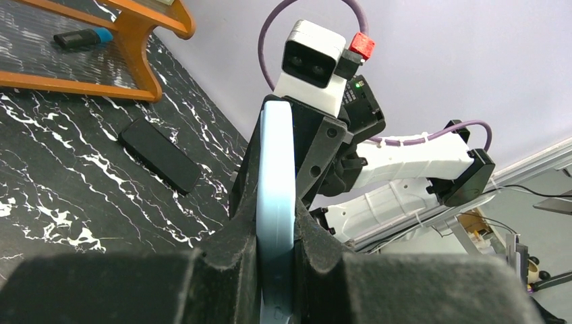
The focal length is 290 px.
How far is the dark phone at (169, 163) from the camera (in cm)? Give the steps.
True span ≈ 14.7 cm
Edges: (127, 127), (194, 184)
Span in pixels = sqrt((194 - 127)^2 + (184 - 127)^2) = 88 px
Depth = focal length * true span / span in pixels = 290 * 14.7 / 88 = 48.4 cm
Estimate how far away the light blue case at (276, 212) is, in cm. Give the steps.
True span ≈ 1.2 cm
Edges: (256, 212), (294, 213)
Span in pixels = sqrt((294 - 256)^2 + (213 - 212)^2) = 38 px
Depth = focal length * true span / span in pixels = 290 * 1.2 / 38 = 9.2 cm
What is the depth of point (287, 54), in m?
0.225
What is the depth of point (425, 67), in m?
0.676
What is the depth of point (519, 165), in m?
0.702
